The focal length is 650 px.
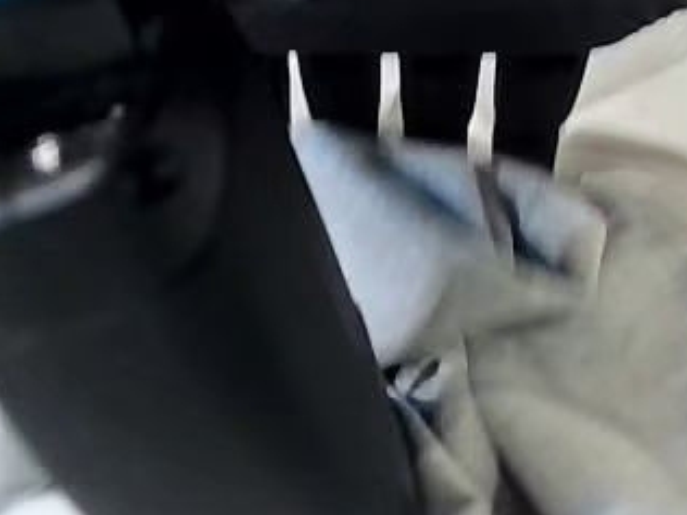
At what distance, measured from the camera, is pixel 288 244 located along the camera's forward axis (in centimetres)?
7.5

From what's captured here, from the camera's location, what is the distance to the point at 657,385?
15.8 cm

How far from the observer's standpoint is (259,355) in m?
0.08

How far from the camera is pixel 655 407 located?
156 millimetres

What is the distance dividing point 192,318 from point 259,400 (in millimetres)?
15

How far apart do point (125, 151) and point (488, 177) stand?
0.09 metres

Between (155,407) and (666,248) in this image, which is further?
(666,248)

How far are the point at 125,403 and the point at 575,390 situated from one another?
114 millimetres

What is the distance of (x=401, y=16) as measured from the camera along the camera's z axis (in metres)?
0.07

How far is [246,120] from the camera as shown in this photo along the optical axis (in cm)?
6.7

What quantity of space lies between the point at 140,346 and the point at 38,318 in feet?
0.03

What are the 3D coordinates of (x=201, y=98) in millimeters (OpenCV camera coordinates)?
(-14, -15, 63)

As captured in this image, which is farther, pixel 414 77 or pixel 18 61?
pixel 414 77

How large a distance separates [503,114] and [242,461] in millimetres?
100

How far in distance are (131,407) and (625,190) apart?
15.6 cm

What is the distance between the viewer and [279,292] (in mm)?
75

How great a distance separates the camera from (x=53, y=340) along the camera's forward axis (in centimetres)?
6.8

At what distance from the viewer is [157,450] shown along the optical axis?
79 millimetres

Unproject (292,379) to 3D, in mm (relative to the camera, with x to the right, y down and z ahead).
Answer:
(-6, 14, 80)

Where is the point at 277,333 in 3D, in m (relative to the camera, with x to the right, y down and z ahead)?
(-0.007, 0.009, 0.076)
